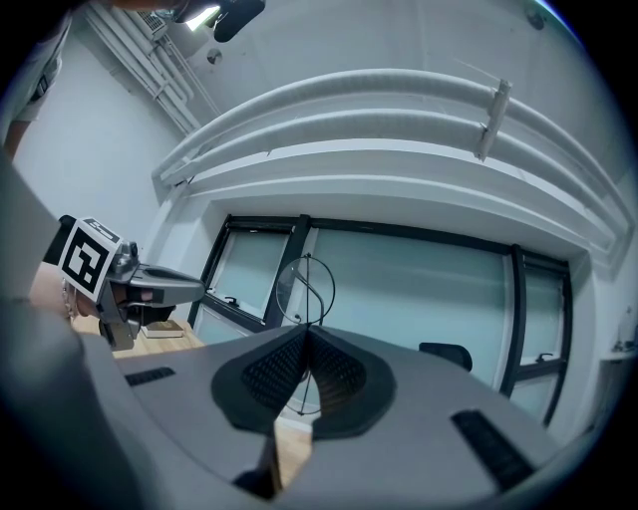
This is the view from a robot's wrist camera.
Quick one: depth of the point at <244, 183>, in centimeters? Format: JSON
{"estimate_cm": 120}

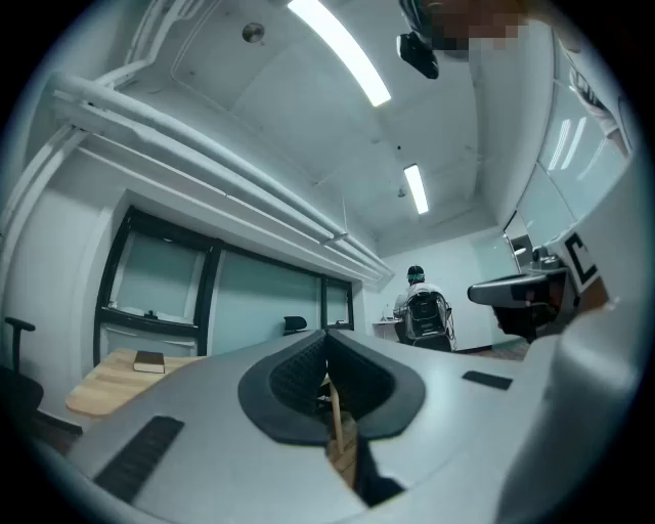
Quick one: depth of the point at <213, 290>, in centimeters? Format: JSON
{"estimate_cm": 130}

